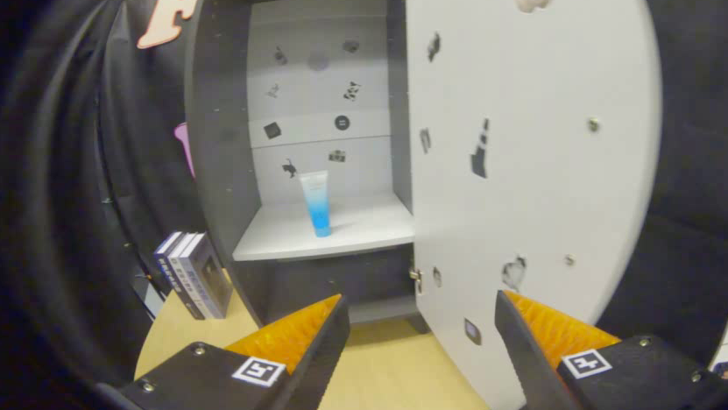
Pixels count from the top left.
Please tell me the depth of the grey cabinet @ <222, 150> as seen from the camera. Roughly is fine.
50 centimeters

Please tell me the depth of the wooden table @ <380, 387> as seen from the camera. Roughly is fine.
48 centimeters

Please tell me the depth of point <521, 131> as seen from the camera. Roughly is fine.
19 centimeters

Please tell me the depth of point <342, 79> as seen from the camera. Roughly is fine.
66 centimeters

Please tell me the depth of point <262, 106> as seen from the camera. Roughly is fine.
66 centimeters

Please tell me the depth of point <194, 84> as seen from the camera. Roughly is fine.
36 centimeters

